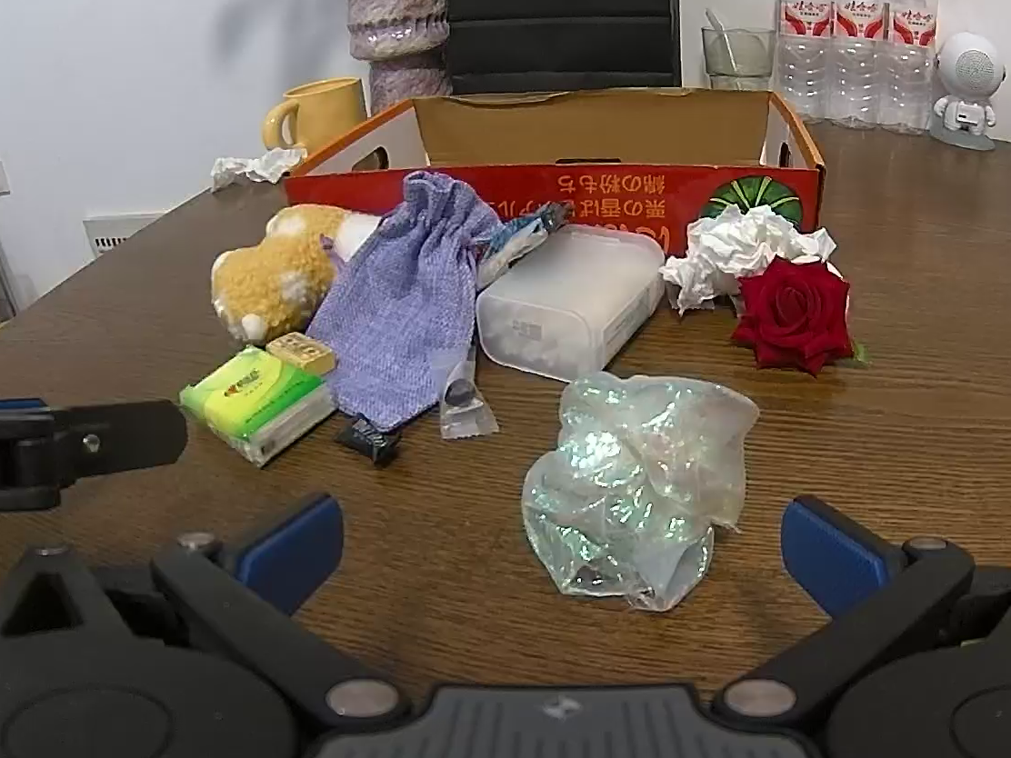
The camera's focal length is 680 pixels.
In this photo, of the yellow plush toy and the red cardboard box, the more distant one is the red cardboard box.
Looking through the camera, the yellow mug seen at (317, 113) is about 27.5 inches away.
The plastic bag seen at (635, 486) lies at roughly 7.7 inches from the camera.
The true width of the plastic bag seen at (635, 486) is 2.6 inches.
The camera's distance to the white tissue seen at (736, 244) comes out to 13.0 inches.
